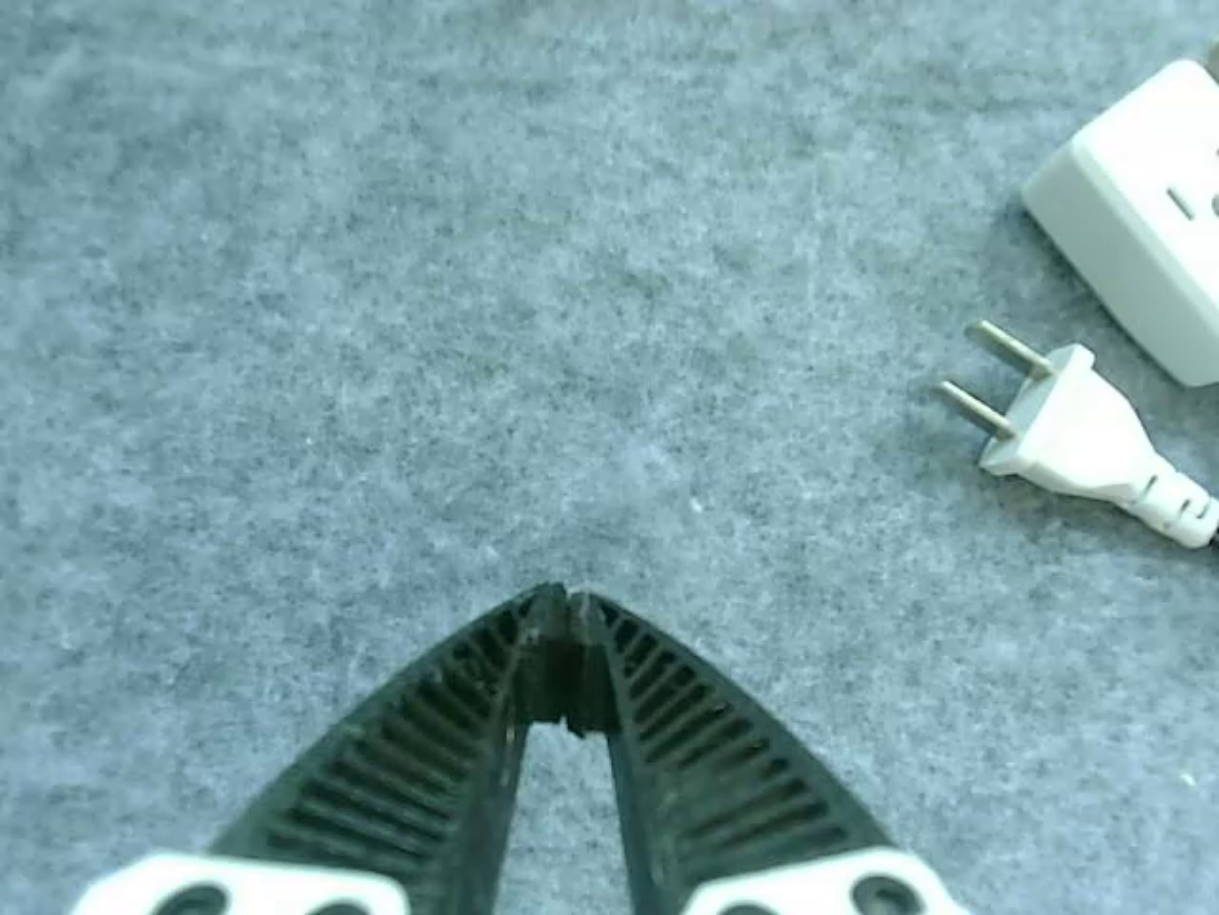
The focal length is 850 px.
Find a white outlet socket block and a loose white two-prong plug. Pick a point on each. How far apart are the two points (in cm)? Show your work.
White outlet socket block: at (1143, 212), depth ~ 13.8 cm
Loose white two-prong plug: at (1067, 435), depth ~ 14.0 cm
Offset across the image ~ 3.7 cm
Depth offset = 14.0 - 13.8 = 0.2 cm
Distance = sqrt(offset across the image**2 + depth offset**2) = sqrt(3.7**2 + 0.2**2) = 3.7 cm
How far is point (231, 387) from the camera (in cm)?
14.9
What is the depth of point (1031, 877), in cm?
14.0
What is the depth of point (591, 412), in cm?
15.0
